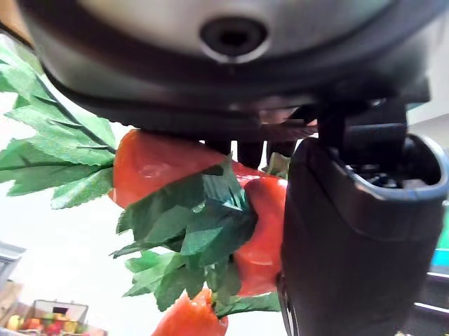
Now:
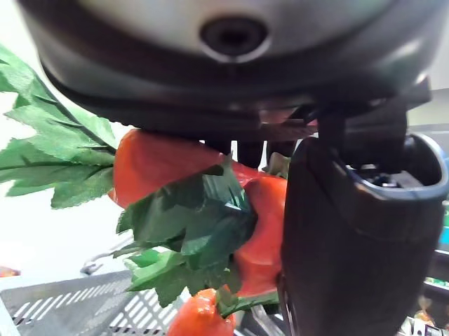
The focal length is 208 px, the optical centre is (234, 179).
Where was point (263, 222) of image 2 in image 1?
moved
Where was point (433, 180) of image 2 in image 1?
on the gripper
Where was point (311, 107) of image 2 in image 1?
on the gripper
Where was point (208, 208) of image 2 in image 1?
moved
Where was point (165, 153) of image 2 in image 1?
moved
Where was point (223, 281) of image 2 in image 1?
on the gripper
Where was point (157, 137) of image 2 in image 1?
on the gripper
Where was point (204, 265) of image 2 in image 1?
on the gripper
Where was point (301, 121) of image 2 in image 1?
on the gripper
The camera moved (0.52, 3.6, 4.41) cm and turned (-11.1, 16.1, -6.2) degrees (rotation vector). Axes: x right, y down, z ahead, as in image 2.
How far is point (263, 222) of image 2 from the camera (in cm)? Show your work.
Same point in image 1: it moved, so can't triangulate
Depth ~ 8.2 cm
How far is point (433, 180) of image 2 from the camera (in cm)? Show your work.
Same point in image 1: it moves with the camera, so can't triangulate
Depth ~ 4.8 cm
